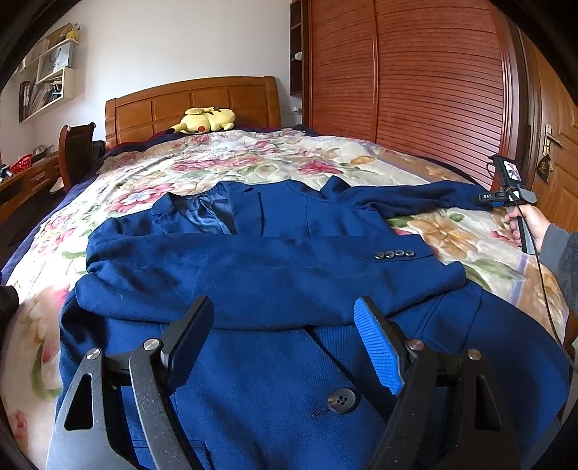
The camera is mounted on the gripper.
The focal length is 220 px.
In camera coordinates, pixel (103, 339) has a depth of 5.6 in.
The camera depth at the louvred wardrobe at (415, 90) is 25.5 in.
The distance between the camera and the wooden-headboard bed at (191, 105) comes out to 52.1 in.
